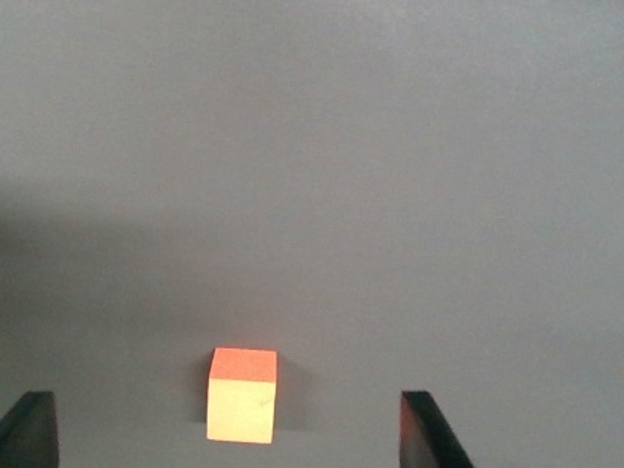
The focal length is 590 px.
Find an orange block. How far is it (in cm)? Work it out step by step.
Pixel: (243, 380)
Opposite edges: (239, 440), (244, 350)
Size in the image = √((244 - 239)² + (440 - 350)²) = 90 px
Real size ≈ 8.2 cm
Depth = focal length × real size / size in the image = 590 × 8.2 / 90 = 53.8 cm
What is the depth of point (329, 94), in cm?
52.3
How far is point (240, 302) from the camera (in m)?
0.568
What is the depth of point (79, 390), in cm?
59.4
